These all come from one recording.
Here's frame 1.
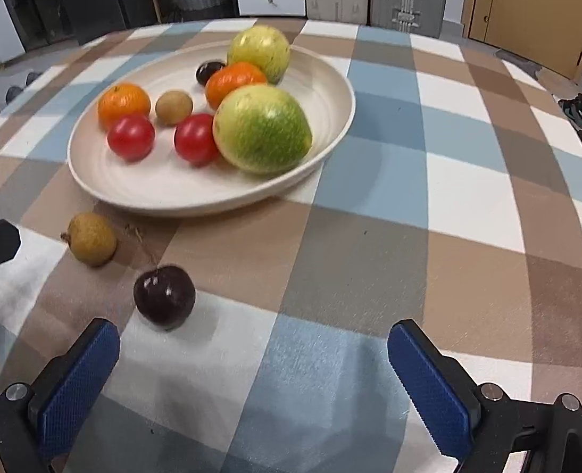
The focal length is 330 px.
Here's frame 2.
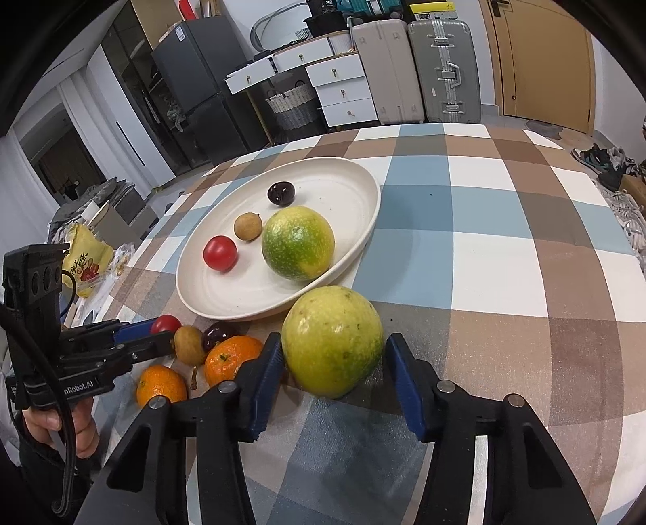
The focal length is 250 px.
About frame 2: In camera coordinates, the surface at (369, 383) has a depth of 13.9 centimeters.
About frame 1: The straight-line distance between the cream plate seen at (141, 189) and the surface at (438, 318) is 20.2 centimeters.
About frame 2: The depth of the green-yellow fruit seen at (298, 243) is 16.1 centimeters.
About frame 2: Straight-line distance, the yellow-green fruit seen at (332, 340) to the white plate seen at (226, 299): 14.8 centimeters.
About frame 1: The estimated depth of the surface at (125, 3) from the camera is 152.8 centimeters.
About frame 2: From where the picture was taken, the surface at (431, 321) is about 15.1 centimeters away.
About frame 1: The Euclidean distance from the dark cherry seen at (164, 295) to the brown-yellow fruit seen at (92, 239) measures 6.2 centimeters.
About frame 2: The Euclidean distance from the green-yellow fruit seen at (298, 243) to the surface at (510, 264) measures 15.8 centimeters.
